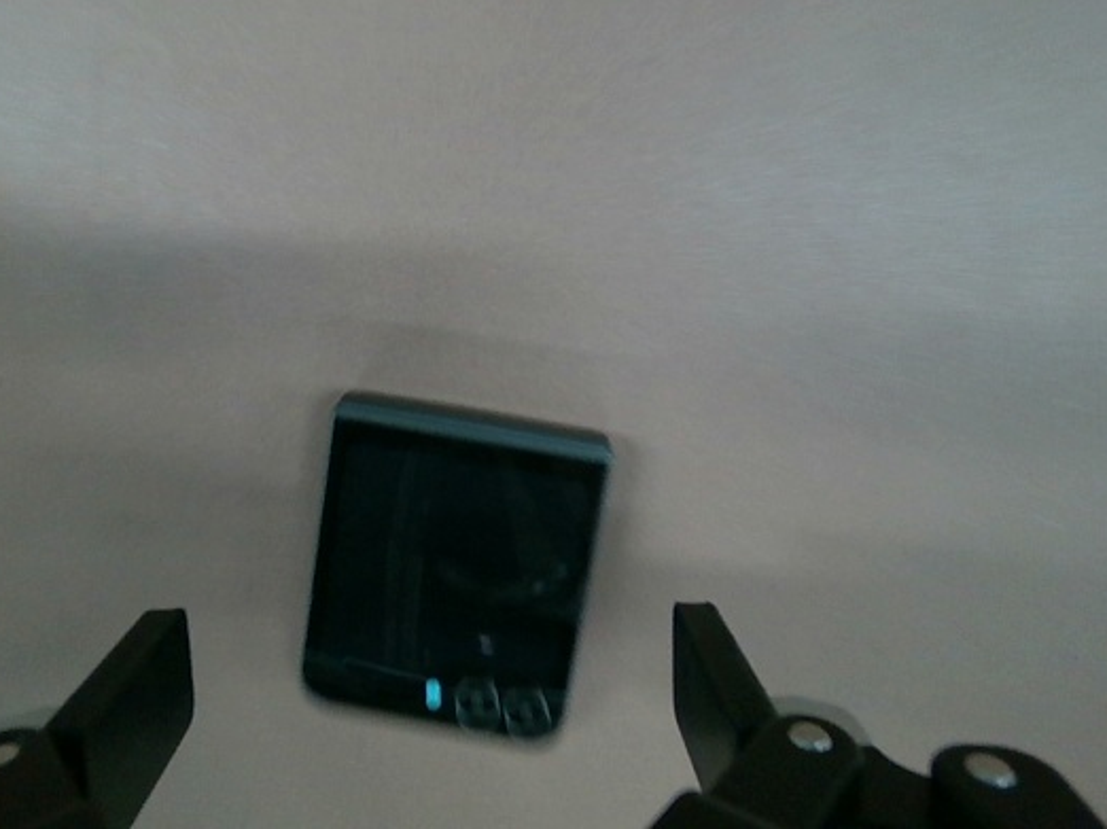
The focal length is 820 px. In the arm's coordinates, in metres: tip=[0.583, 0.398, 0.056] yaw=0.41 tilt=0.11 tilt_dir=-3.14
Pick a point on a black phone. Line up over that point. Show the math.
Black phone: at (461, 565)
Where the gripper would land: (458, 551)
Gap right in the picture ≈ 0.001 m
Gap up in the picture ≈ -0.004 m
Picture right, in the arm's axes = (cos(yaw), sin(yaw)) = (cos(0.41), sin(0.41)) = (0.917, 0.399)
Picture up, in the arm's axes = (-sin(yaw), cos(yaw)) = (-0.399, 0.917)
Move = gap right × picture right + gap up × picture up = 0.001 × (0.917, 0.399) + (-0.004) × (-0.399, 0.917) = (0.003, -0.003) m
Target = tip + move = (0.583, 0.398) + (0.003, -0.003) = (0.586, 0.395) m
Length of the move = √(0.003² + (-0.003)²) = 0.004 m
Lined up to begin with (within 0.02 m)? 0.004 < 0.02, so yes
